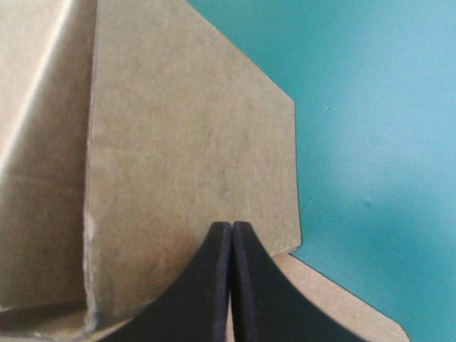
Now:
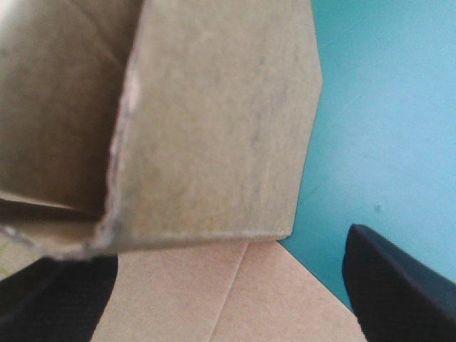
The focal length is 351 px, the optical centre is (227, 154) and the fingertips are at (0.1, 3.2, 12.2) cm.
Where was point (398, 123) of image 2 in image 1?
[370, 123]
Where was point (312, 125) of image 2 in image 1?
[294, 142]
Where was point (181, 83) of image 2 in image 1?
[129, 199]
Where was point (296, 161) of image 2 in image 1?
[283, 182]
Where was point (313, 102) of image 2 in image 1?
[287, 125]
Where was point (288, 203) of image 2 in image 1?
[286, 220]
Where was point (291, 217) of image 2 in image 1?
[295, 230]
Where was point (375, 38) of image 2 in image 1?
[333, 53]
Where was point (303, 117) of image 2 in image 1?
[279, 143]
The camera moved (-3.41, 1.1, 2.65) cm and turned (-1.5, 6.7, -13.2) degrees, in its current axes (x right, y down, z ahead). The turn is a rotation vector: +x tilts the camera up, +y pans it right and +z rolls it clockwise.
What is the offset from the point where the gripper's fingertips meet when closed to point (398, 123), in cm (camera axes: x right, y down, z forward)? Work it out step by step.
In image 1: (370, 123)
Lens distortion: small
With the camera's turn undone = (370, 123) rotated by (1.5, -6.7, 13.2) degrees = (329, 143)
Shift in x = 329 - 398 = -69 px
Pixels from centre = 329 - 227 = 102 px
Depth = (focal length · move right - pixels from centre · move ahead) / shift = (351 · (-3.41) - 102 · 2.65) / (-69) = (-1196.91 - 270.3) / (-69) = -1467.21 / (-69) = 21.3 cm
Right of the camera = (x - centre x) · depth / focal length = (398 - 227) · 21.3 / 351 = 10.4 cm
Down from the camera = (y - centre y) · depth / focal length = (123 - 154) · 21.3 / 351 = -1.9 cm
Offset = (right, down, depth) - fingertips = (10.4, -1.9, 21.3) - (0.1, 3.2, 12.2) = (10.3, -5.1, 9.1) cm
If I closed now, would that point be between the fingertips? no
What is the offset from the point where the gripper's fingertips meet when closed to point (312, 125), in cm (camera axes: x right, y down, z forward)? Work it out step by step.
In image 1: (294, 142)
Lens distortion: small
With the camera's turn undone = (294, 142) rotated by (1.5, -6.7, 13.2) degrees = (255, 144)
Shift in x = 255 - 312 = -57 px
Pixels from centre = 255 - 227 = 28 px
Depth = (focal length · move right - pixels from centre · move ahead) / shift = (351 · (-3.41) - 28 · 2.65) / (-57) = (-1196.91 - 74.2) / (-57) = -1271.11 / (-57) = 22.3 cm
Right of the camera = (x - centre x) · depth / focal length = (312 - 227) · 22.3 / 351 = 5.4 cm
Down from the camera = (y - centre y) · depth / focal length = (125 - 154) · 22.3 / 351 = -1.8 cm
Offset = (right, down, depth) - fingertips = (5.4, -1.8, 22.3) - (0.1, 3.2, 12.2) = (5.3, -5.0, 10.1) cm
If I closed now, would that point be between the fingertips? no
